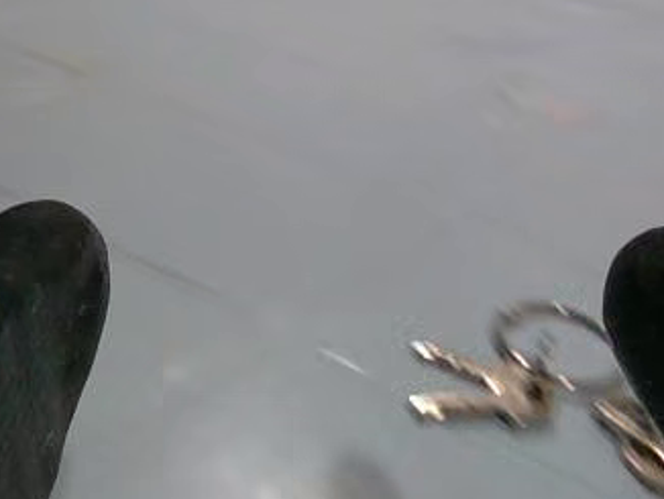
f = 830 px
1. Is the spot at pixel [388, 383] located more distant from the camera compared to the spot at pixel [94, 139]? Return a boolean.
false
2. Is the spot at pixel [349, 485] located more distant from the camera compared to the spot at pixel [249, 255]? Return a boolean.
false
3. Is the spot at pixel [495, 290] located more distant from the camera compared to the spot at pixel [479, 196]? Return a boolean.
false
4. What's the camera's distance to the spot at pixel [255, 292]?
27.4 cm
